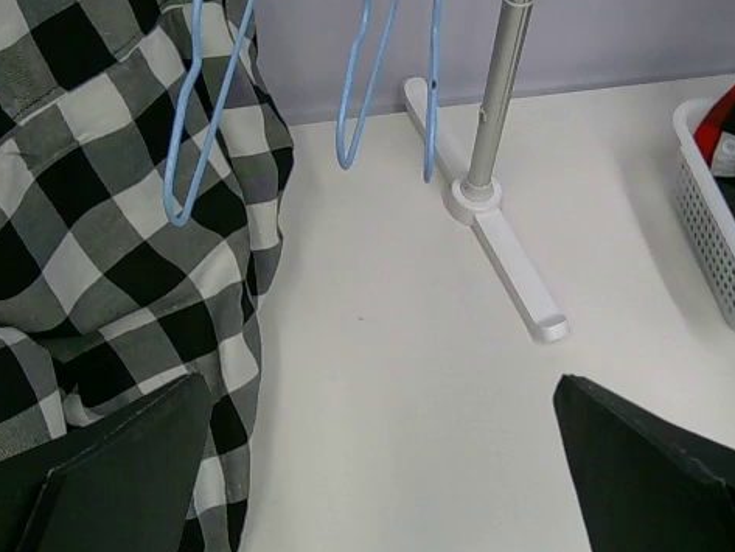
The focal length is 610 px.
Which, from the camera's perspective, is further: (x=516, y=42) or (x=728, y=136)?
(x=728, y=136)

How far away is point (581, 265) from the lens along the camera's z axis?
25.28 inches

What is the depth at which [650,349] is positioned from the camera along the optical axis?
1.934ft

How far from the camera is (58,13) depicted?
373 mm

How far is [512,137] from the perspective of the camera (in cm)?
74.3

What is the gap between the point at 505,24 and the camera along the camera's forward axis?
1.553 ft

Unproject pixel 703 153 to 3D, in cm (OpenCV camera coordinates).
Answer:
(35.3, -12.9, 62.7)

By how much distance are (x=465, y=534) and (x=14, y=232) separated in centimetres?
39.7

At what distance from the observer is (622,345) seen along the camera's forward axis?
0.591 m

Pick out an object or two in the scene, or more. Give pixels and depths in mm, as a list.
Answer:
- black-white check shirt (31, 168): 374 mm

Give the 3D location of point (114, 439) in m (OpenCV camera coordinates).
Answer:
(-0.042, 0.027, 0.100)

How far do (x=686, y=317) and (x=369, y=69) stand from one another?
1.485 ft

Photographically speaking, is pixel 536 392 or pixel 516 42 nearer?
pixel 516 42

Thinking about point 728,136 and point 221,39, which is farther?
point 728,136

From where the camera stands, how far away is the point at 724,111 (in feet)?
1.976

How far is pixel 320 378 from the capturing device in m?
0.567

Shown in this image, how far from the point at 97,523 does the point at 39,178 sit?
1.127 ft

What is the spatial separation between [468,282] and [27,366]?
1.357 feet
